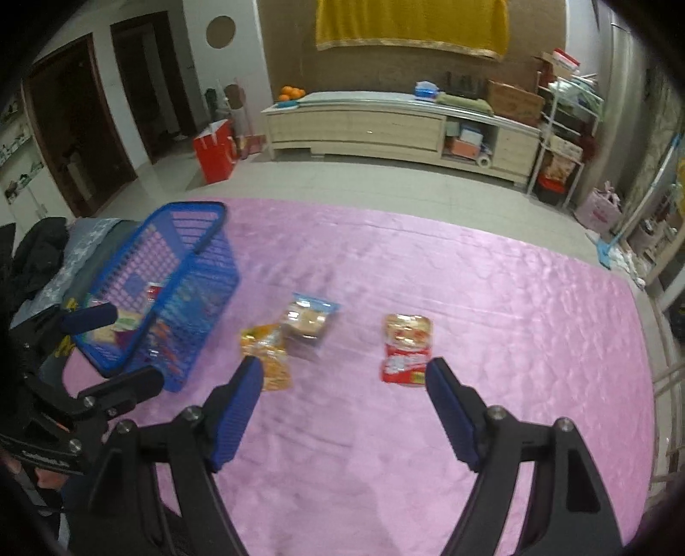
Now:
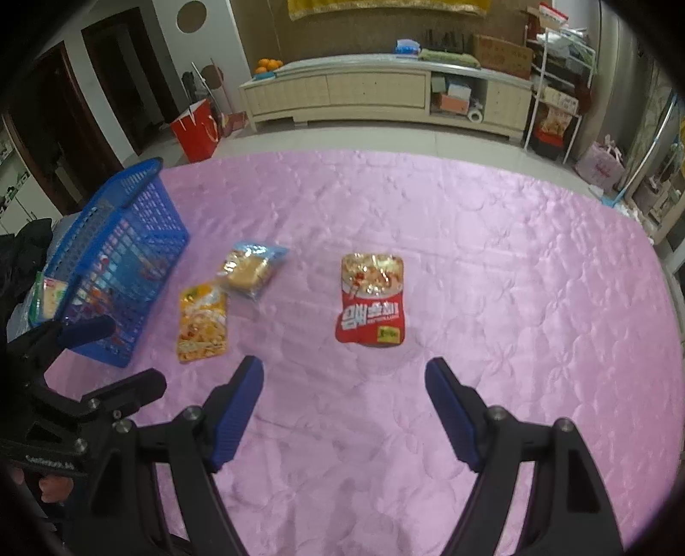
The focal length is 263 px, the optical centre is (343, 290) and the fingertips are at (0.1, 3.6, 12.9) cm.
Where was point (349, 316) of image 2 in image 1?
[391, 363]
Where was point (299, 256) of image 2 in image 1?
[349, 311]
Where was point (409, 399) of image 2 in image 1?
[436, 424]
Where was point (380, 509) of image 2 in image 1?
[408, 509]
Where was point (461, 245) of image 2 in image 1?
[474, 309]
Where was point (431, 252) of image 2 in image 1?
[451, 315]
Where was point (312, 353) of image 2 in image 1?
[362, 389]
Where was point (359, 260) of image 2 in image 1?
[399, 321]
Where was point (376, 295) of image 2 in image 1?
[412, 348]
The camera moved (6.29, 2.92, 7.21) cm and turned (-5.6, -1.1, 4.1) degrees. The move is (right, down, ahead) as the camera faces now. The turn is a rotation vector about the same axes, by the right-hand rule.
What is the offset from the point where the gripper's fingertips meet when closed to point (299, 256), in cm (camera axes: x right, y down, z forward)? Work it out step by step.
In image 1: (349, 311)
Lens distortion: small
Without the rotation = (349, 311) rotated by (5.6, 1.1, -4.1) degrees = (355, 285)
Disparity in x = 355 - 299 = 56 px
Pixels from centre = 355 - 343 = 12 px
Depth = (focal length * move right - pixels from centre * move ahead) / disparity = (263 * 6.29 - 12 * 7.21) / 56 = (1654.27 - 86.52) / 56 = 1567.75 / 56 = 28.0 cm
Right of the camera: about -4.8 cm
Down from the camera: about -3.7 cm
From the fingertips = (right, down, depth) - fingertips = (-4.8, -3.7, 28.0) - (0.1, 3.6, 12.9) = (-4.9, -7.3, 15.1) cm
Between the fingers? no
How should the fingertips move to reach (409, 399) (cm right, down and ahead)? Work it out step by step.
In image 1: (436, 424)
Lens distortion: too large to triangulate
Estimated depth: about 19.2 cm
Right of the camera: about 5.3 cm
Down from the camera: about 8.6 cm
From the fingertips = (right, down, depth) - fingertips = (5.3, 8.6, 19.2) - (0.1, 3.6, 12.9) = (5.2, 5.0, 6.3) cm
Between the fingers? no
